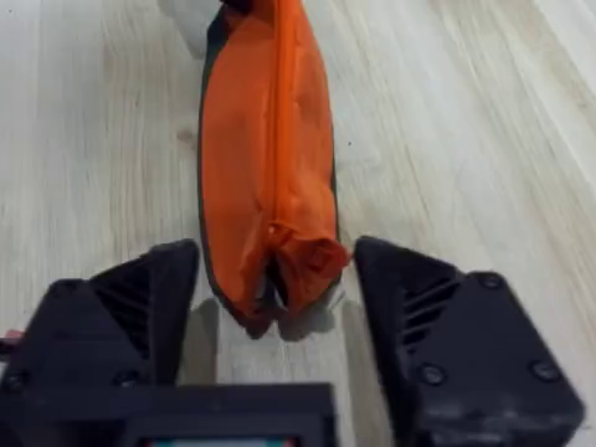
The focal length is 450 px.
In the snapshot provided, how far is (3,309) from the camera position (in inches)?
9.55

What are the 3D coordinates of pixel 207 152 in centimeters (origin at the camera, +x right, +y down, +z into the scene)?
(-5.2, -4.1, 25.7)

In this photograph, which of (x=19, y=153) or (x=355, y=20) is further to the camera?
(x=355, y=20)

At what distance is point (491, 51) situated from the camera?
1.217 feet

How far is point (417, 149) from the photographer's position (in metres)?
0.32

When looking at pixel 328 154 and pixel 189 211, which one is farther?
pixel 189 211

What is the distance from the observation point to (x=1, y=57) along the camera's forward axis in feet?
1.03

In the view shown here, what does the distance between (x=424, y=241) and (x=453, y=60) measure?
0.536 ft

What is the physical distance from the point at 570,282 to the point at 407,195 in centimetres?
11.1

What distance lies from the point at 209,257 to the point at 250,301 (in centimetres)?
5.5

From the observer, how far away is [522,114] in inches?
13.60

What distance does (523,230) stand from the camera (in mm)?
303

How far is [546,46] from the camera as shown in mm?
380

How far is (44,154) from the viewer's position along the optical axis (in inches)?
11.24

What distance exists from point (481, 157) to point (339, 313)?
155 mm

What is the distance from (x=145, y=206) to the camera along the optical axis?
0.914 ft

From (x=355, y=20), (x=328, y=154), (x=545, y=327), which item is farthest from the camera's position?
(x=355, y=20)

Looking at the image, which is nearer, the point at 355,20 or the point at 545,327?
the point at 545,327

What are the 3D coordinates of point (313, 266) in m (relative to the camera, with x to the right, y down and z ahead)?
(0.007, 0.019, 0.198)

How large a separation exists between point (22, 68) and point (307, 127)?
0.747 ft

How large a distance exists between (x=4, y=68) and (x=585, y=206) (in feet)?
1.36

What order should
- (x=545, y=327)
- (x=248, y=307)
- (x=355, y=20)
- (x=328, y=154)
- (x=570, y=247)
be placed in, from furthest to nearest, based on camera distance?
(x=355, y=20) > (x=570, y=247) > (x=545, y=327) > (x=328, y=154) > (x=248, y=307)

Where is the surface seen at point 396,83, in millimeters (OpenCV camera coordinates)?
(74, -105, 345)
